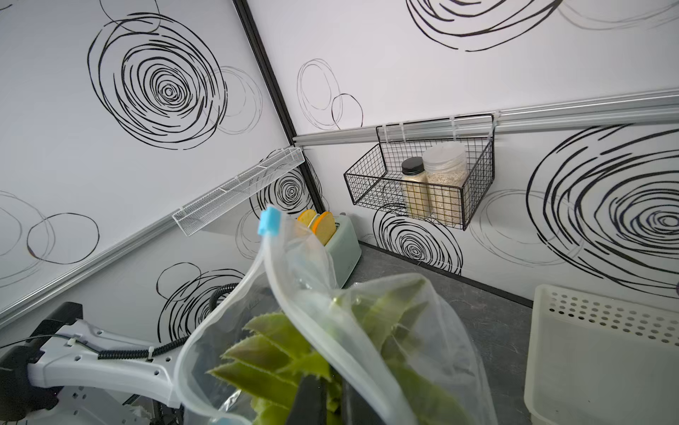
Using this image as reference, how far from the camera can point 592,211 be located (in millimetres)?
419

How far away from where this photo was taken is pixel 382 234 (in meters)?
0.880

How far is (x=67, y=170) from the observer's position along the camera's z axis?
1.835 ft

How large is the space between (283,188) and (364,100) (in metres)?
0.469

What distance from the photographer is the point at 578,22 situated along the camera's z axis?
31.9 cm

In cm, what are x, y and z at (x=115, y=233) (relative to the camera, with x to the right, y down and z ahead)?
(-58.3, 5.7, 63.5)

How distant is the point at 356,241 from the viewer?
2.764 feet

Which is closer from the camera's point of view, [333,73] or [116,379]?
[116,379]

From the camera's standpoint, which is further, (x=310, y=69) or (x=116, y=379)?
(x=310, y=69)

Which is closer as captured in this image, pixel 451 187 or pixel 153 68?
pixel 451 187

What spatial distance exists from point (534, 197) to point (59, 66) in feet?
3.456

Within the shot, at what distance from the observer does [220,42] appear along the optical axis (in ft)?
2.379

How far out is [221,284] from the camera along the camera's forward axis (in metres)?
0.842

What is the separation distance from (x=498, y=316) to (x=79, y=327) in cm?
78.7

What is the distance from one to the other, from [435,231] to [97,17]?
0.990m

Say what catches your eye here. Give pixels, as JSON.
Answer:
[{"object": "blue slider", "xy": [268, 221]}]

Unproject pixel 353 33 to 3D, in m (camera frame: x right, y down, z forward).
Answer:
(0.049, -0.383, 0.547)

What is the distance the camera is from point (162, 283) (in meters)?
0.724
